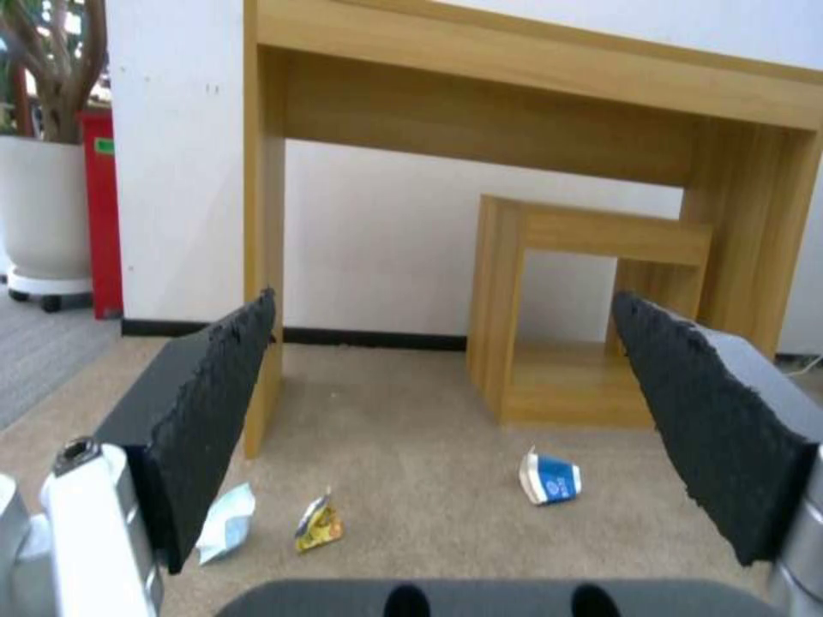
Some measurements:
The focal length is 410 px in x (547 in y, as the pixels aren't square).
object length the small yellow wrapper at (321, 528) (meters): 0.078
